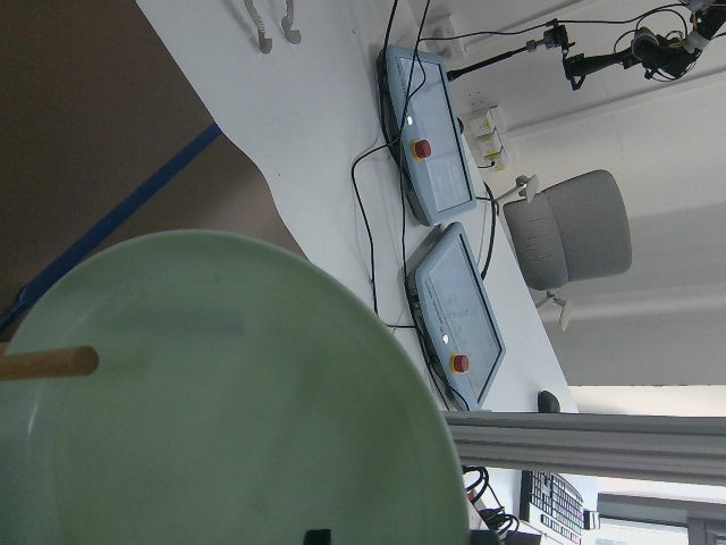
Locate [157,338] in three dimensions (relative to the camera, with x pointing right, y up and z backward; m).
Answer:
(-0.079, -0.024, -0.202)

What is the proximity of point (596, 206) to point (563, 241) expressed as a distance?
0.630 feet

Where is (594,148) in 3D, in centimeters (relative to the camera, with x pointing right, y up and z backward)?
(100.1, 55.1, -228.2)

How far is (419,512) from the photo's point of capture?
0.560 feet

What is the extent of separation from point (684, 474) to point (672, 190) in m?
2.186

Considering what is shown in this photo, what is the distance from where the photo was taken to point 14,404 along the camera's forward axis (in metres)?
0.201

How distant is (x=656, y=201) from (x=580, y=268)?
56.4 centimetres

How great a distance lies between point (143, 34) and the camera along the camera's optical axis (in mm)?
373

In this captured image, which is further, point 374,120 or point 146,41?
point 374,120

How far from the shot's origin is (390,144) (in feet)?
2.738

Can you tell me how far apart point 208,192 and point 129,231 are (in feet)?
0.244

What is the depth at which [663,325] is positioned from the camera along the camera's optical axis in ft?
7.523

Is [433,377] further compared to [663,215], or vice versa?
[663,215]

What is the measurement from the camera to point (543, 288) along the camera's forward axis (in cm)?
218.0

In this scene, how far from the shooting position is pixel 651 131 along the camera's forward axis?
213.7 centimetres

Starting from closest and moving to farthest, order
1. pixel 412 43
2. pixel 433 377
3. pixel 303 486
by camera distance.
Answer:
pixel 303 486, pixel 433 377, pixel 412 43

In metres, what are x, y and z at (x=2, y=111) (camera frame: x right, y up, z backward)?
(-0.201, 0.091, -0.292)

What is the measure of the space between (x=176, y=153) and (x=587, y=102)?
2150 mm

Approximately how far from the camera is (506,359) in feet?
3.758

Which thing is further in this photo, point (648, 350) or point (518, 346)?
point (648, 350)

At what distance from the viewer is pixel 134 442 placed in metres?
0.205

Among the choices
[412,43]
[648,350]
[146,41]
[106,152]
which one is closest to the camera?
[106,152]

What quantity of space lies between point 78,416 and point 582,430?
42.7cm
